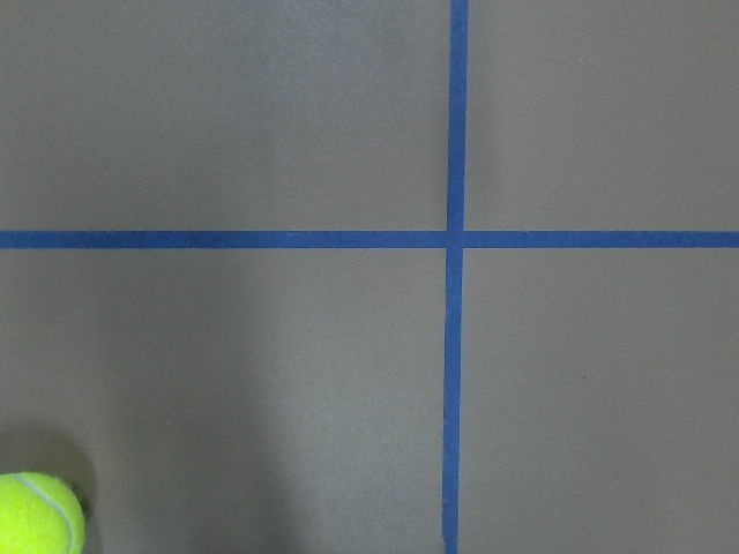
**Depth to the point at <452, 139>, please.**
The point at <452, 139> sits about 30.6 centimetres away.

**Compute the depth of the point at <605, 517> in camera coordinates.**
It's about 33.4 centimetres away.

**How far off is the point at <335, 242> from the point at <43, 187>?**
16.2 centimetres

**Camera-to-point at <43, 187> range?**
Depth: 29.0 centimetres.

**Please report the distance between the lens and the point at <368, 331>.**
Looks like 31.2 centimetres.

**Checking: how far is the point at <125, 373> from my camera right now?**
That's 30.3 centimetres.

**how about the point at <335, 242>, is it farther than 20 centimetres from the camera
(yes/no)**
yes

